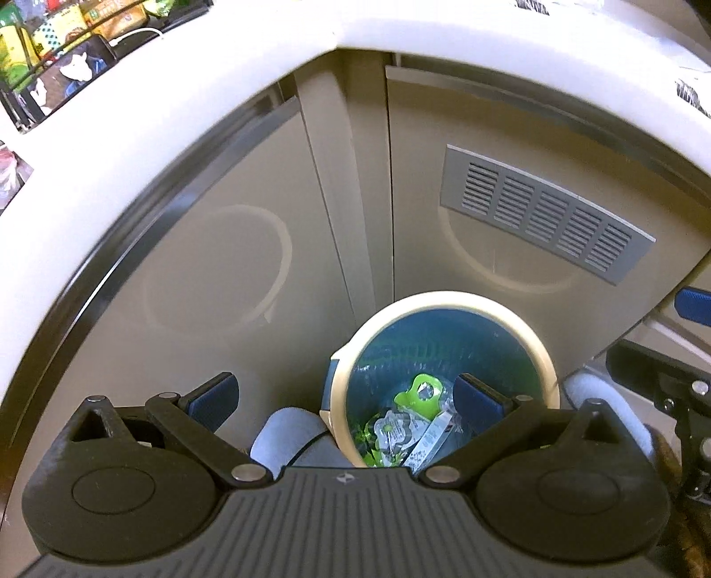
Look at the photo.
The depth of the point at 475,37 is 7in.
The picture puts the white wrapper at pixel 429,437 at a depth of 21in.
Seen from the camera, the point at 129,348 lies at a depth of 8in.
